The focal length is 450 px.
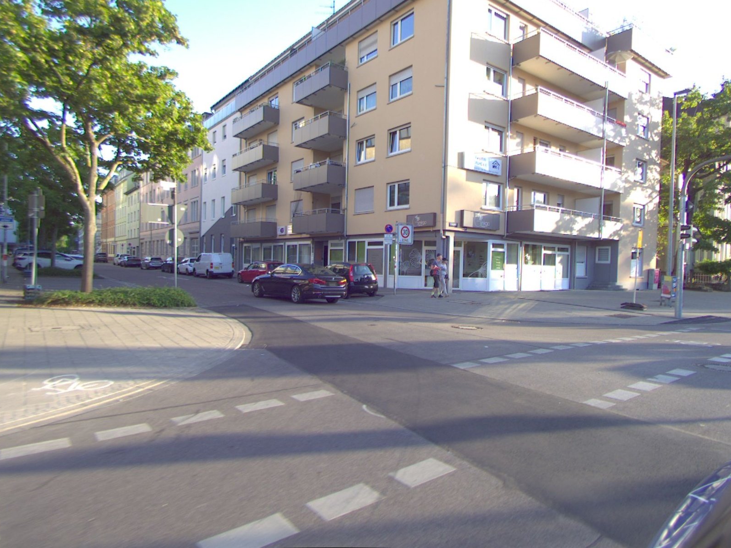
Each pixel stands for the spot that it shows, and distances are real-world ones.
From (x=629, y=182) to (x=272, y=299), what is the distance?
77.9ft

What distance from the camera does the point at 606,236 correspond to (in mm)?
29220

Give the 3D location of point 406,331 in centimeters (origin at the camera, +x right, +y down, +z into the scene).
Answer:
(89, 123, 1007)

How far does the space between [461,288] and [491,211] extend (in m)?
3.91

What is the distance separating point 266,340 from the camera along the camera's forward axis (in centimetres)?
916

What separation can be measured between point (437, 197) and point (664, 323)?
34.3 feet

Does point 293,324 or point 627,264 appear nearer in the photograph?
point 293,324

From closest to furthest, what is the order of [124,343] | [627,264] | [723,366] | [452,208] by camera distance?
1. [723,366]
2. [124,343]
3. [452,208]
4. [627,264]

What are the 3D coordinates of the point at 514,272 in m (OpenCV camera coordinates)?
(7.87, -0.06, 24.68)

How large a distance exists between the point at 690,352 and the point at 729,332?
465 centimetres

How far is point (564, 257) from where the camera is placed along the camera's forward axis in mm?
27576

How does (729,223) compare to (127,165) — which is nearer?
(127,165)

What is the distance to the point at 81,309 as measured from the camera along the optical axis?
457 inches

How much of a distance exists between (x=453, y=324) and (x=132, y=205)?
3103 inches

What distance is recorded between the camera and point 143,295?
13422 mm

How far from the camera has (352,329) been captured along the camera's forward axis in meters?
10.6

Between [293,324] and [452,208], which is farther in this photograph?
[452,208]

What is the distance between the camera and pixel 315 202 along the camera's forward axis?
3008cm

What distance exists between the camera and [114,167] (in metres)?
15.3

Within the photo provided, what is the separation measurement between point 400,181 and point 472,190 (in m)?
3.78

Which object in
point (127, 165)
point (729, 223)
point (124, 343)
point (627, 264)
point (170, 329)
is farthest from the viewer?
point (729, 223)

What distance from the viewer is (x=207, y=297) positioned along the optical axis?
57.6ft

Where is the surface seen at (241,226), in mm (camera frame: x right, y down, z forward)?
(-9950, -3641, 35788)
